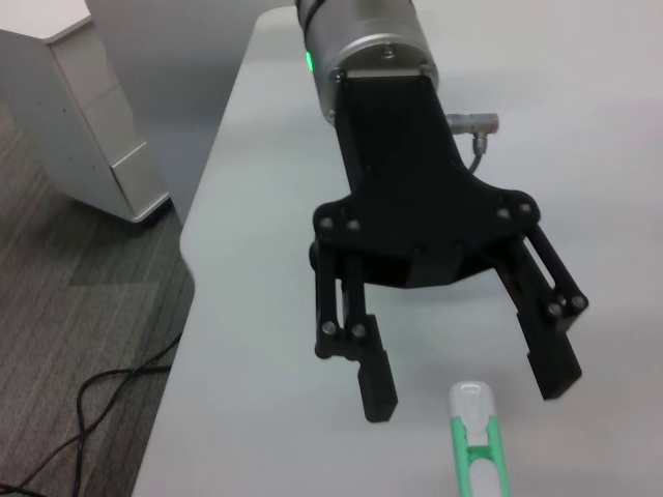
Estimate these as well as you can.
How much distance separates the camera from pixel (218, 246) (inches)?
=> 17.3 inches
Which of the two, pixel (87, 397) or pixel (605, 72), is further from the camera?
=> pixel (87, 397)
Which object has the greater depth, pixel (41, 279) or pixel (354, 150)?
=> pixel (41, 279)
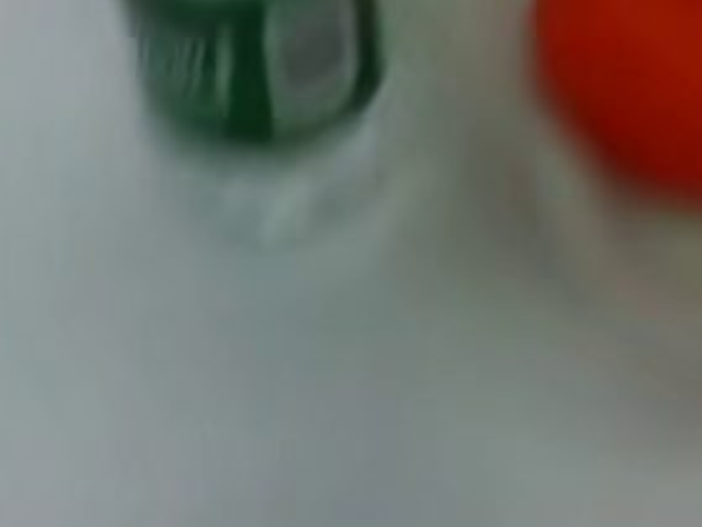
How much distance separates the camera from pixel (412, 89) (inches)?
=> 15.7 inches
